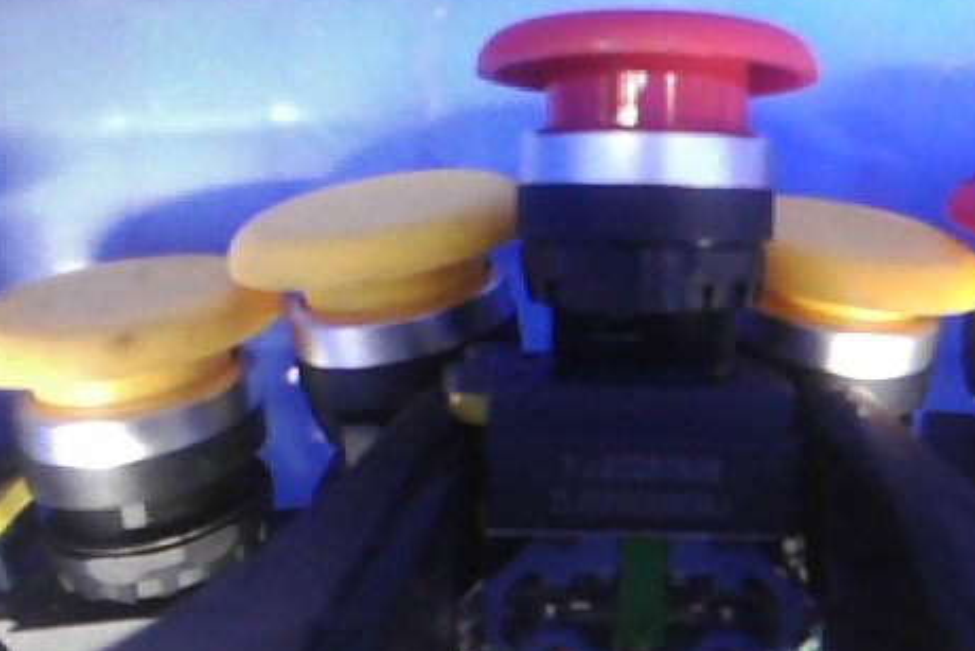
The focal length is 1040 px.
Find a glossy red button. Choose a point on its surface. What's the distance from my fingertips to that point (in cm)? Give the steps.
Where the fingertips would meet: pixel (631, 528), depth ≈ 11.6 cm
Glossy red button: pixel (664, 71), depth ≈ 10.4 cm
Forward = object depth - fingertip depth = 10.4 - 11.6 = -1.2 cm
Right of the fingertips ≈ 0.3 cm
Down from the fingertips ≈ -4.9 cm
Total distance = sqrt(forward^2 + right^2 + down^2) = sqrt((-1.2)^2 + 0.3^2 + (-4.9)^2) = 5.1 cm
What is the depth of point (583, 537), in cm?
10.4
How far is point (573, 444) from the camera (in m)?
0.101
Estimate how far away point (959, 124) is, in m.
0.155
